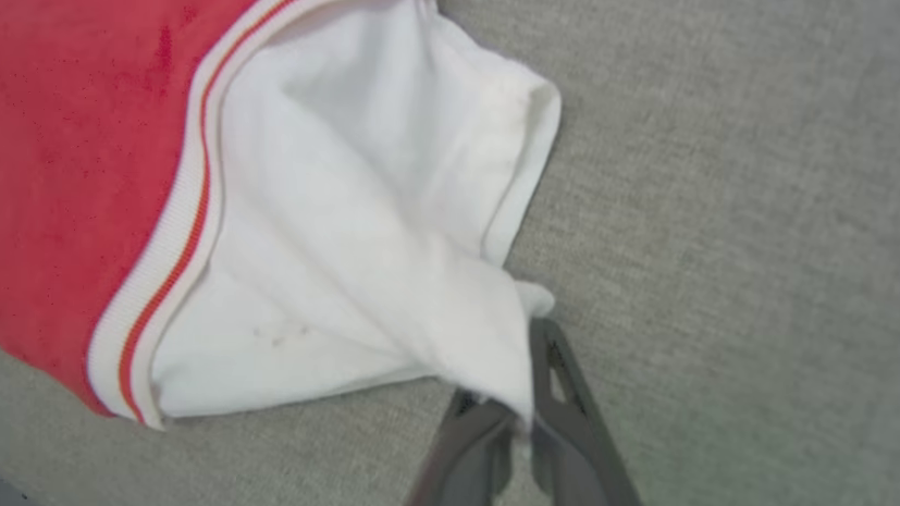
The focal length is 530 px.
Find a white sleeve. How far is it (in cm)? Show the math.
Location: (386, 125)
Edges: (349, 390), (364, 0)
Apparent span = sqrt((364 - 349)**2 + (390 - 0)**2) = 390 px
Actual span ~ 9.7 cm
Distance = focal length * actual span / apparent span = 530 * 9.7 / 390 = 13.2 cm
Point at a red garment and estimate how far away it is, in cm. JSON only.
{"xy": [23, 33], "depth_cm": 15.6}
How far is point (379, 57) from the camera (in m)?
0.132
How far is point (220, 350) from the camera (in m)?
0.138
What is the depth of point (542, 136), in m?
0.134
